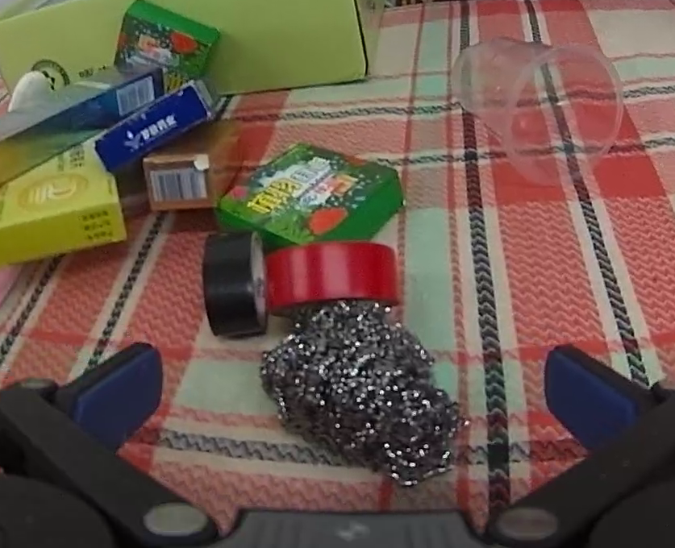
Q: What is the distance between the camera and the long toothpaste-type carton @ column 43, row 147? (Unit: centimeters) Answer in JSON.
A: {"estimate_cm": 27.4}
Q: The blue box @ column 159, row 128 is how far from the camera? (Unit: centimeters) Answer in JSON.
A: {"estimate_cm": 25.3}
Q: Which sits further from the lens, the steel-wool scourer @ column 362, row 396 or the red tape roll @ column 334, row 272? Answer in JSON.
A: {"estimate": "red tape roll"}
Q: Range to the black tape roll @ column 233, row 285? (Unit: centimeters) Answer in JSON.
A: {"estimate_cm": 21.5}
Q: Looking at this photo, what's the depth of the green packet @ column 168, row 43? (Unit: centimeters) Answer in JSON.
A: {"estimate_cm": 33.3}
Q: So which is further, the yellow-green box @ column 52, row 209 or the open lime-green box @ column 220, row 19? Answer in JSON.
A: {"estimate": "open lime-green box"}
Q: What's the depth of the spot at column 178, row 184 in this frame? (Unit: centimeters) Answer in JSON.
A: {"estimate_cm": 25.1}
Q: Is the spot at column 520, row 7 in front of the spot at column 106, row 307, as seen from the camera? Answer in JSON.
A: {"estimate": false}
